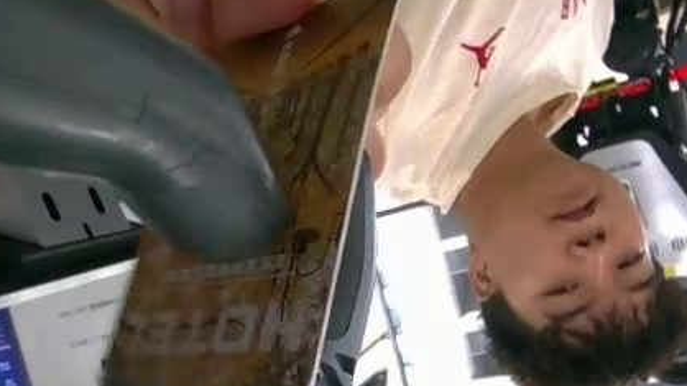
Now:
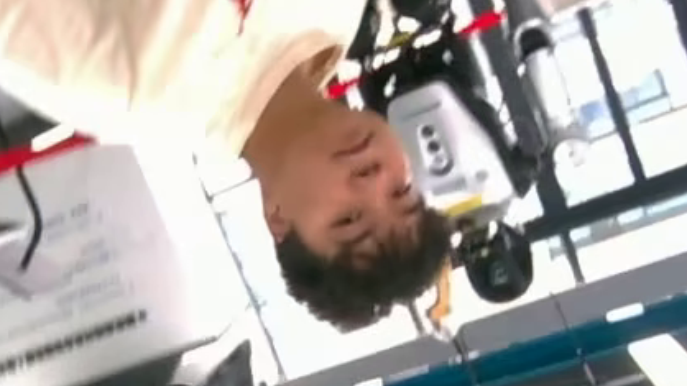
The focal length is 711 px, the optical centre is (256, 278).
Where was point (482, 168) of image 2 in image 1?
[680, 236]
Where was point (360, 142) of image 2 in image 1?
[583, 205]
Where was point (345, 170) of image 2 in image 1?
[563, 236]
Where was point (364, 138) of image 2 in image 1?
[587, 201]
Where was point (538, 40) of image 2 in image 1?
out of view
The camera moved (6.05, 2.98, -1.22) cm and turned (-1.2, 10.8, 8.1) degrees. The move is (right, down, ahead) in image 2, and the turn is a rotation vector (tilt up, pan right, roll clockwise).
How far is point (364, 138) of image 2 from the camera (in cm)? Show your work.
In image 1: (587, 201)
Lens distortion: small
Without the rotation = (587, 201) rotated by (1.2, -10.8, -8.1) degrees = (423, 157)
Shift in x = 423 - 364 = 59 px
Pixels from centre = 423 - 256 = 167 px
Depth = (focal length * move right - pixels from centre * move ahead) / shift = (711 * 6.05 - 167 * (-1.22)) / 59 = (4301.55 - (-203.74)) / 59 = 4505.29 / 59 = 76.4 cm
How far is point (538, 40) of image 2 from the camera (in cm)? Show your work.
In image 1: out of view, so can't triangulate
Depth by eye ≈ 165.9 cm
